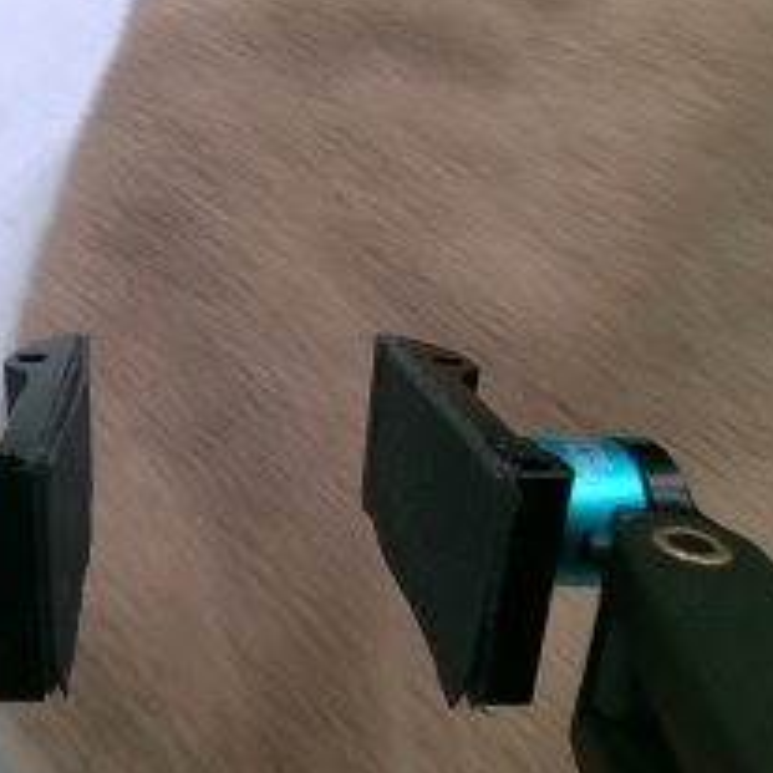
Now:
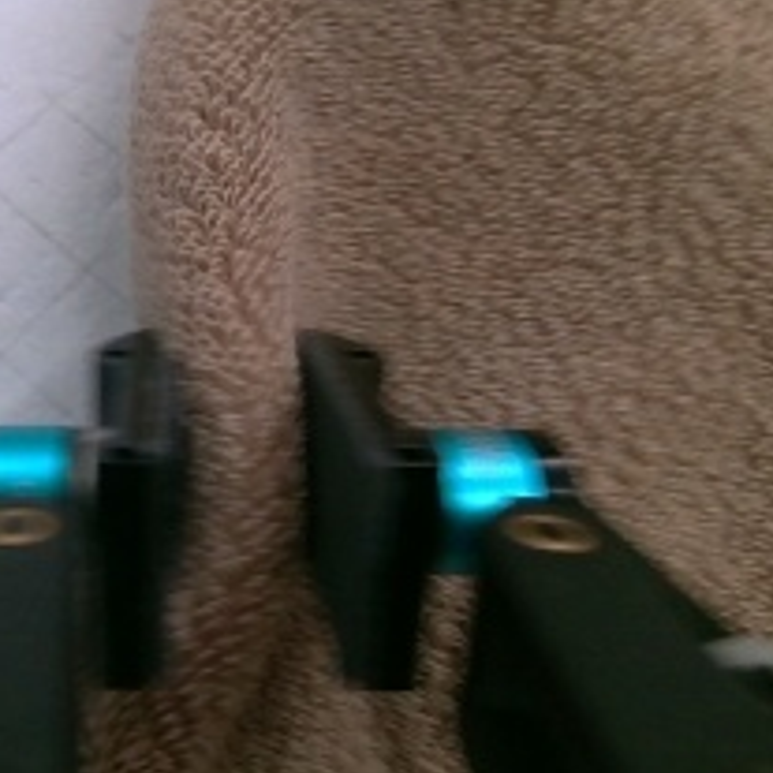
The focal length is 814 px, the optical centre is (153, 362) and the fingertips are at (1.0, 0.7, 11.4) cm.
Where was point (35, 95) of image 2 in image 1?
[5, 300]
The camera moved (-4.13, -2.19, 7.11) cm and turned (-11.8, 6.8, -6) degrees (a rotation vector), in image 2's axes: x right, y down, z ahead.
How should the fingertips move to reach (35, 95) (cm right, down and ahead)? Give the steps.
Same point in image 1: (5, 300)
Lens distortion: small
Corrected for the turn = (5, 300) rotated by (11.8, -6.8, 6) degrees = (-89, 100)
Disparity in x = -89 - 35 = -124 px
Pixels from centre = -89 - 153 = -242 px
Depth = (focal length × move right - pixels from centre × move ahead) / disparity = (814 × (-4.13) - (-242) × 7.11) / (-124) = (-3361.82 - (-1720.62)) / (-124) = -1641.2 / (-124) = 13.2 cm
Right of the camera = (x - centre x) × depth / focal length = (35 - 153) × 13.2 / 814 = -1.9 cm
Down from the camera = (y - centre y) × depth / focal length = (95 - 362) × 13.2 / 814 = -4.3 cm
From the fingertips = (right, down, depth) - fingertips = (-1.9, -4.3, 13.2) - (1.0, 0.7, 11.4) = (-2.9, -5.0, 1.8) cm
Between the fingers? no
